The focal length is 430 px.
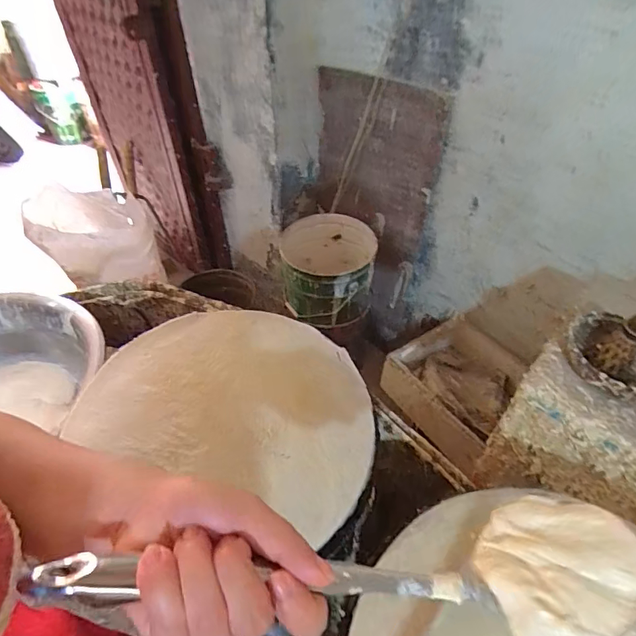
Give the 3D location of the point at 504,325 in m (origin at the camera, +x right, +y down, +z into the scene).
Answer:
(0.619, 0.025, 1.438)

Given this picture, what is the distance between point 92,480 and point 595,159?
45.45 inches

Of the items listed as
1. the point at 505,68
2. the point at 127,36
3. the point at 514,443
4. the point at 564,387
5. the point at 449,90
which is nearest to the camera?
the point at 564,387

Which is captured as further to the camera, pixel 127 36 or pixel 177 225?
pixel 177 225

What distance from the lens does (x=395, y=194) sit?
1.407m

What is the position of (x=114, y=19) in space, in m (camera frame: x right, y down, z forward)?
(-0.616, -0.904, 1.310)

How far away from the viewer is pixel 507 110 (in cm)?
106.4

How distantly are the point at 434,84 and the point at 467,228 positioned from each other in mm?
418

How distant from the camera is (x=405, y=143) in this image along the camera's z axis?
129.2cm

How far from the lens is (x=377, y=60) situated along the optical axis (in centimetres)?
126.8

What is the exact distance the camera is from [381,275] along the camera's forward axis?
5.224ft

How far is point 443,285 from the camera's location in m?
1.539

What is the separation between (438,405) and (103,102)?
1835 millimetres

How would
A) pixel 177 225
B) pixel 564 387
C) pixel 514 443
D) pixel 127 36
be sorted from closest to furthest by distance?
1. pixel 564 387
2. pixel 514 443
3. pixel 127 36
4. pixel 177 225

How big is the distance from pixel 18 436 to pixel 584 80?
3.772 feet

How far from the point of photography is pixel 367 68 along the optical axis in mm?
1285

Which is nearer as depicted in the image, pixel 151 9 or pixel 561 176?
pixel 561 176

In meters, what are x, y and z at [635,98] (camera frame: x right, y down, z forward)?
(0.652, -0.451, 0.889)

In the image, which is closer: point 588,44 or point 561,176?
point 588,44

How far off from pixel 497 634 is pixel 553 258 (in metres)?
1.081

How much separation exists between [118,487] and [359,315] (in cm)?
123.4

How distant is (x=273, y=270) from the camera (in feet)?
5.888

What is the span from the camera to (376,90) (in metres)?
1.219
